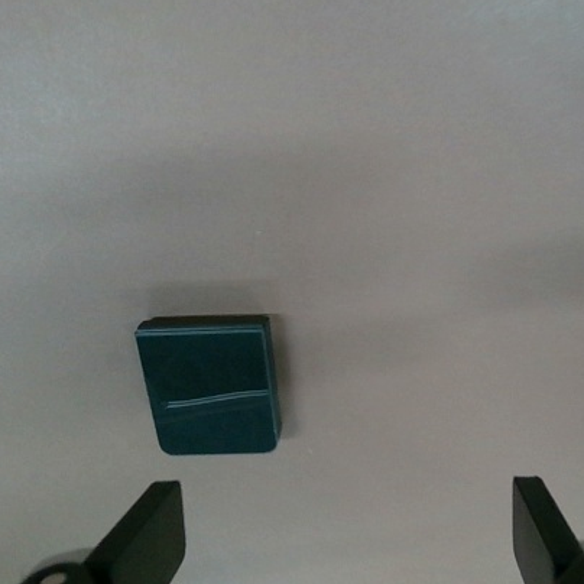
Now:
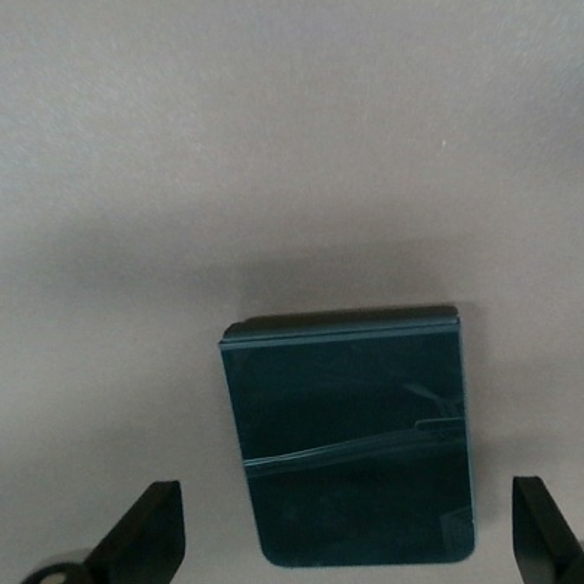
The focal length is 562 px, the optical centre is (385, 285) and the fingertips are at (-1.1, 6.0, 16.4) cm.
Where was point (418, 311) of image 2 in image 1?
[252, 319]
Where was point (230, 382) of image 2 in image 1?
[142, 355]
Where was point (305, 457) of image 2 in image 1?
[192, 403]
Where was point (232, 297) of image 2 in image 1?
[142, 304]
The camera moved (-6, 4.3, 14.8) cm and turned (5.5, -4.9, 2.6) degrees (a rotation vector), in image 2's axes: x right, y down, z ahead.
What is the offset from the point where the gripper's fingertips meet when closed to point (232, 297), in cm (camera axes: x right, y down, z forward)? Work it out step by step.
Same point in image 1: (142, 304)
Lens distortion: small
With the camera's turn undone = (142, 304) rotated by (-5.5, 4.9, -2.6) degrees = (198, 367)
Disparity in y = 367 - 297 = 70 px
Pixels from centre = 367 - 285 = 82 px
Depth = (focal length · move down - pixels from centre · move ahead) / disparity = (562 · 4.3 - 82 · 14.8) / 70 = (2416.6 - 1213.6) / 70 = 1203 / 70 = 17.2 cm
Right of the camera = (x - centre x) · depth / focal length = (232 - 385) · 17.2 / 562 = -4.7 cm
Down from the camera = (y - centre y) · depth / focal length = (297 - 285) · 17.2 / 562 = 0.4 cm
From the fingertips = (right, down, depth) - fingertips = (-4.7, 0.4, 17.2) - (-1.1, 6.0, 16.4) = (-3.6, -5.6, 0.8) cm
Would closing now pinch that exact spot? no
